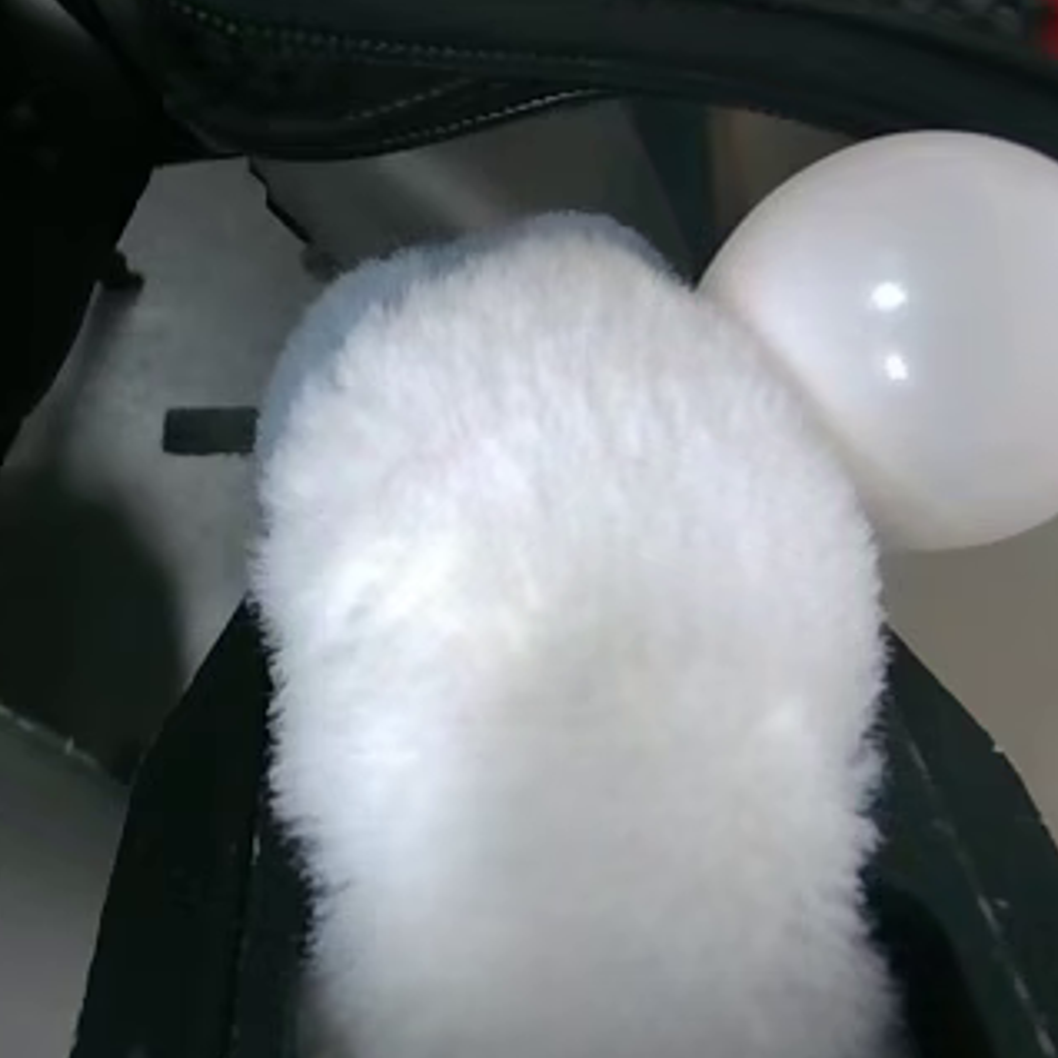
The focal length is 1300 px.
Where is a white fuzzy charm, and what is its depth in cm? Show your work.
Location: (580, 650)
Endpoints: (272, 727), (882, 677)
Apparent size = sqrt((882 - 272)^2 + (727 - 677)^2) = 612 px
Real size: about 3.3 cm
Distance from the camera = focal length * real size / apparent size = 1300 * 3.3 / 612 = 7.0 cm
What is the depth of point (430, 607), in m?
0.07
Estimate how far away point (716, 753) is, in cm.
6.4
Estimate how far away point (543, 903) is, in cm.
6.1
